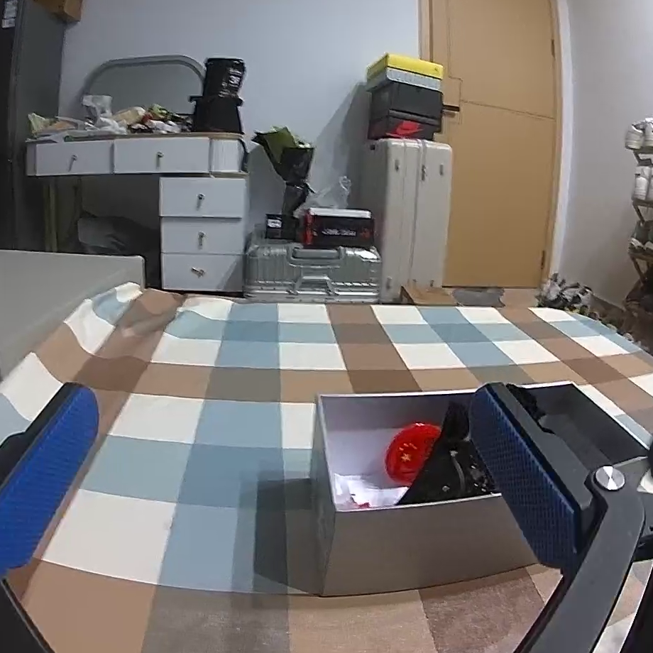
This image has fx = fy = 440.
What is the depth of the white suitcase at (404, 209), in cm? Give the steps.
True span ≈ 58.8 cm
Edges: (401, 287), (408, 139)
Span in the image = √((408 − 401)² + (287 − 139)²) = 148 px
Depth = focal length × true span ÷ span in the image = 440 × 58.8 ÷ 148 = 174.8 cm
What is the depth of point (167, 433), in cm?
29.5
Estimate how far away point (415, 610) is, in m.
0.151
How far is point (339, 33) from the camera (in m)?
1.963
